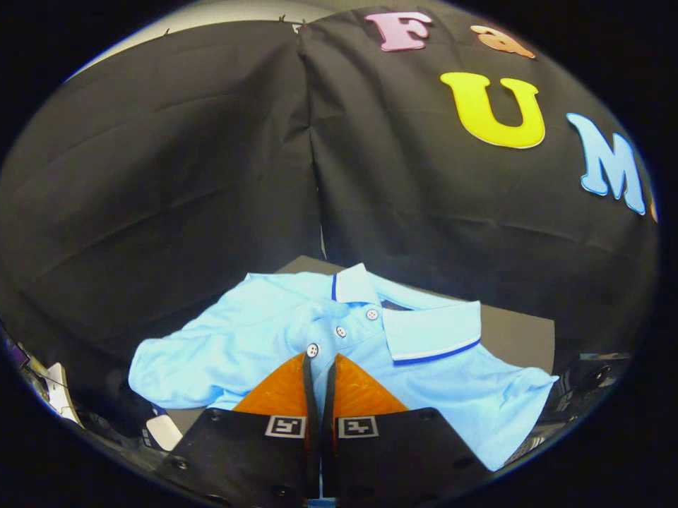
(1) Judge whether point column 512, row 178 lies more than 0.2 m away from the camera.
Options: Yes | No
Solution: Yes
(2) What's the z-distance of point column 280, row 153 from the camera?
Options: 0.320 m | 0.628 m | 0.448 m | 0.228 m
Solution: 0.628 m
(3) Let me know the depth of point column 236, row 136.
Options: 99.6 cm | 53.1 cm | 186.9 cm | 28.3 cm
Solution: 53.1 cm
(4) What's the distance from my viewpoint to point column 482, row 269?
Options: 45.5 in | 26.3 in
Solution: 26.3 in
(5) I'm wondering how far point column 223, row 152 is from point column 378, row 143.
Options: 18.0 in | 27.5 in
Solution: 18.0 in
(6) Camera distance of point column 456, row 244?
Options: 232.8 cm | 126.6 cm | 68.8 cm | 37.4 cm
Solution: 68.8 cm
